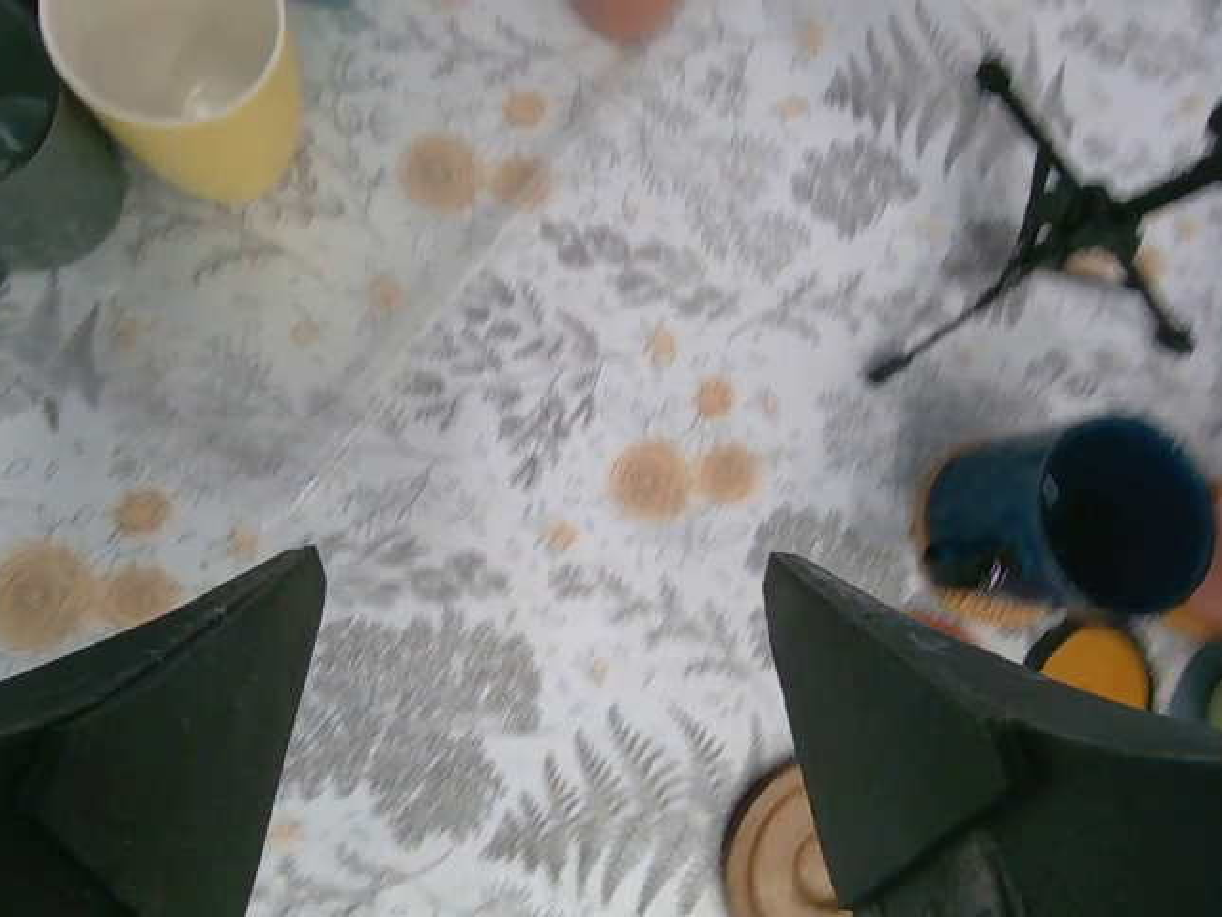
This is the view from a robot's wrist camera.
(1) With x counting up from the image's left edge, would assigning the yellow cup at (180, 67)'s x to the navy cup at (1068, 511) by mistake give an x that is too large or too small?
Solution: Too small.
(2) Which way should the wrist shift in the image, right or left, to go from hovering above the yellow cup at (180, 67) to hovering above the navy cup at (1068, 511)?
Solution: Right.
